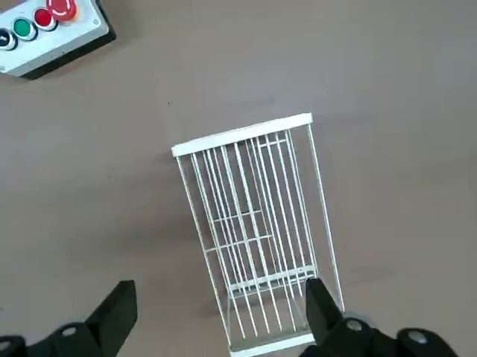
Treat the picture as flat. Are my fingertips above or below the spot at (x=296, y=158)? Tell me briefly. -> In the picture, the fingertips are below the spot at (x=296, y=158).
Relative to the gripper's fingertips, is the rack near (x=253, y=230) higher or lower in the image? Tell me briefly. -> The rack near (x=253, y=230) is higher in the image.
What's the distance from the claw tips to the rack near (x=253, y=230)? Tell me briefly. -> The rack near (x=253, y=230) sits 0.401 metres from the gripper's fingertips.
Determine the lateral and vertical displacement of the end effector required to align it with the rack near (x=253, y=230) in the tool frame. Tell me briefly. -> Go 0.034 metres right and 0.089 metres down.
